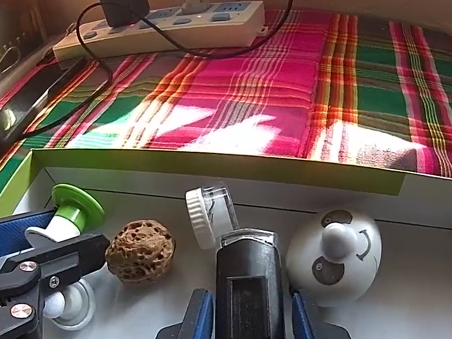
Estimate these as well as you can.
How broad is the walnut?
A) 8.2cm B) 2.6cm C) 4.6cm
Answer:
B
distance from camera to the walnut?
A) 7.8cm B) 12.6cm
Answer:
B
